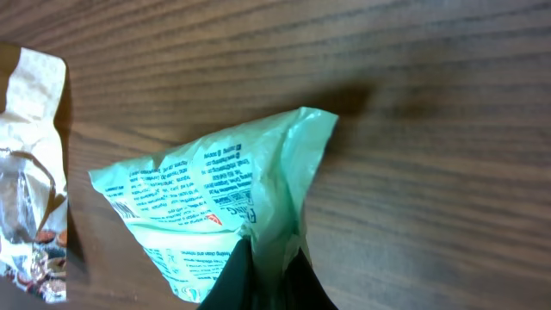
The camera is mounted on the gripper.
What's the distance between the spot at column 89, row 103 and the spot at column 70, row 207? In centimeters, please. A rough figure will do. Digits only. 11
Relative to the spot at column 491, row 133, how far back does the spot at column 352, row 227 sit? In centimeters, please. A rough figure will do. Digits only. 4
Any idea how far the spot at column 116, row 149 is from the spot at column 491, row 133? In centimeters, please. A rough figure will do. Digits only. 22
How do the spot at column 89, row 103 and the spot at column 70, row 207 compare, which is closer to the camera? spot at column 89, row 103
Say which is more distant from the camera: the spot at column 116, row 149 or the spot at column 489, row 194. spot at column 116, row 149
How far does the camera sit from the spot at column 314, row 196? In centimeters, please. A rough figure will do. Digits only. 15
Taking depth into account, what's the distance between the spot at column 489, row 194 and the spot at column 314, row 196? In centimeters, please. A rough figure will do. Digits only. 8
